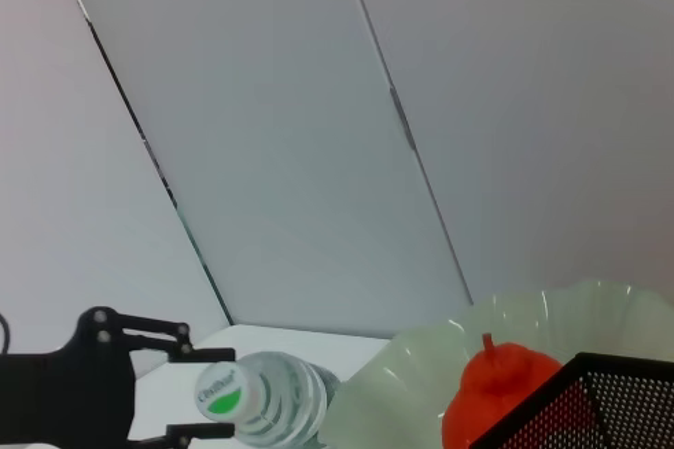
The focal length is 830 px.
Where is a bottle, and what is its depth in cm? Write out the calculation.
Position in the image: (276, 397)
Endpoints: (252, 446), (275, 352)
Apparent size = sqrt((275 - 252)^2 + (446 - 352)^2) = 97 px
Physical size ≈ 5.8 cm
Depth = focal length * physical size / apparent size = 830 * 5.8 / 97 = 49.6 cm
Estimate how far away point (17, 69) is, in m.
0.828
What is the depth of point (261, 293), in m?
0.893
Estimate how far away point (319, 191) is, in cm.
71.9
